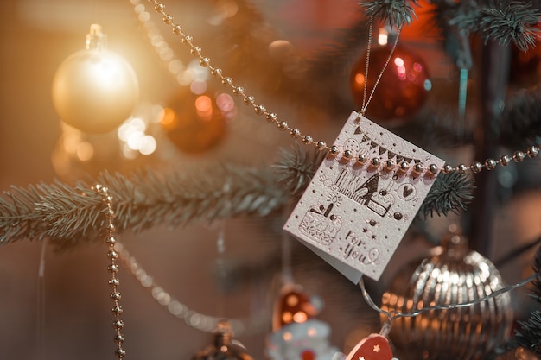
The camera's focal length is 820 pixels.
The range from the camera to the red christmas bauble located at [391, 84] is 22.8 in.
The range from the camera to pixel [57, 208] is 19.6 in.
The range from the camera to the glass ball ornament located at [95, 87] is 22.9 in.
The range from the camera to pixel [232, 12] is 26.6 in.
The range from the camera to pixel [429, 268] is 22.4 in.
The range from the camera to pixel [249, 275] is 31.1 in.
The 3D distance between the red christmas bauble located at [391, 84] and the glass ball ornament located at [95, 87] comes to 8.2 in.
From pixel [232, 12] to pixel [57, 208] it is 10.1 in.
